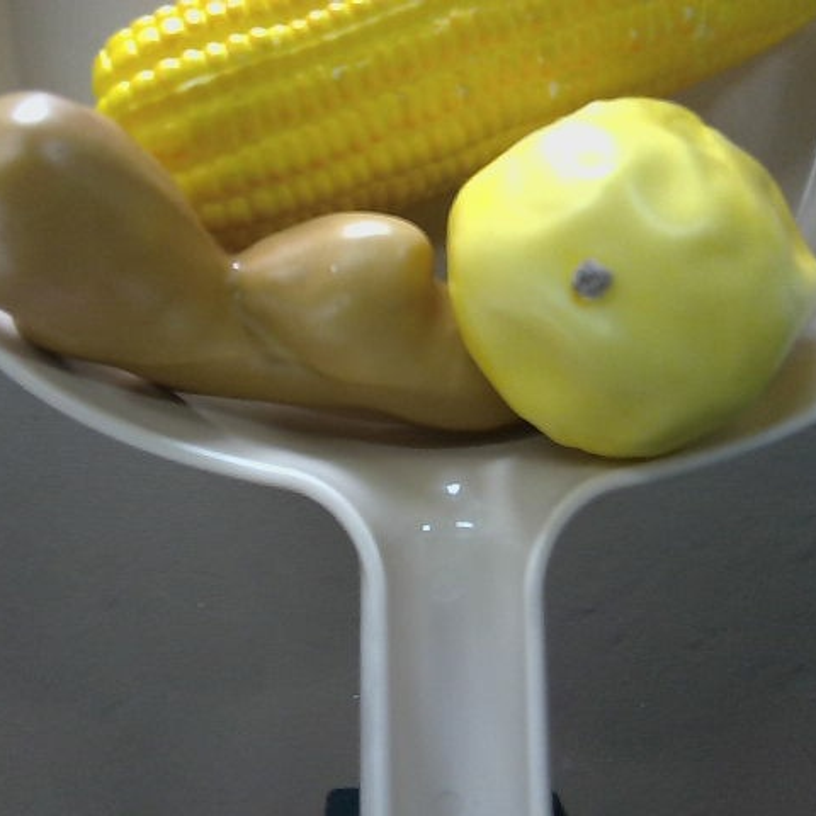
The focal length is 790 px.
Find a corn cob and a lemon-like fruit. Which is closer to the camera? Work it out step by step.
Corn cob: at (288, 111), depth ~ 14.9 cm
Lemon-like fruit: at (638, 281), depth ~ 12.5 cm
Depths: 12.5 < 14.9
Closer to the camera: lemon-like fruit
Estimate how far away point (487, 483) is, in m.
0.147
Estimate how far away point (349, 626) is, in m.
0.252
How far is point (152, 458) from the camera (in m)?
0.249
